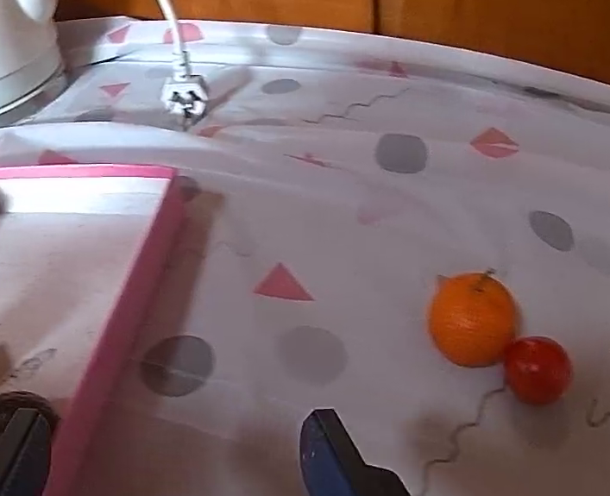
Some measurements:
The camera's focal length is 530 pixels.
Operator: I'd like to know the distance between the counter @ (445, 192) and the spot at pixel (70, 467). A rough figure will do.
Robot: ~9in.
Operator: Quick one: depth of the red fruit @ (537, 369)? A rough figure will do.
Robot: ~8in.
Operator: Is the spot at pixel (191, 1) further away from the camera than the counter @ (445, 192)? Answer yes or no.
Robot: Yes.
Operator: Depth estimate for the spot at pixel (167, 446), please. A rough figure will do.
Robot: ~7in.
